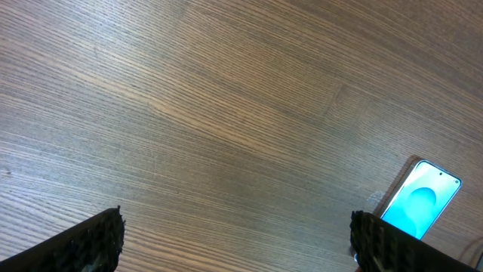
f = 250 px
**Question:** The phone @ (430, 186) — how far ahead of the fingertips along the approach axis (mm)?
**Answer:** 158

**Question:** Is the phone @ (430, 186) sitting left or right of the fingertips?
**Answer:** right

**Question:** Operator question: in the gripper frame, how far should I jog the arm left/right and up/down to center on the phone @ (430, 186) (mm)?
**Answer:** 221 to the right / 104 down

